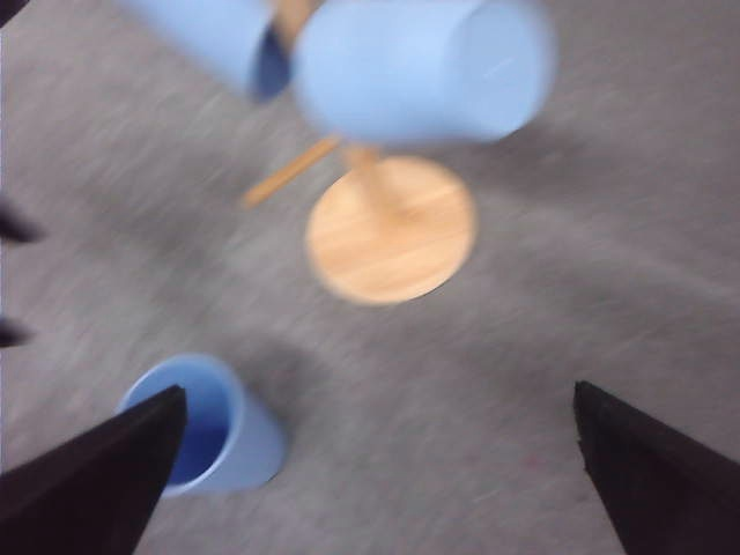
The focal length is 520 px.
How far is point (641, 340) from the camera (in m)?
0.386
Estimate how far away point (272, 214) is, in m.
0.516
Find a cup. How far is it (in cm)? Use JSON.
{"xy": [232, 448], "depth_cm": 30.6}
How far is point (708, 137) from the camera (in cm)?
45.2
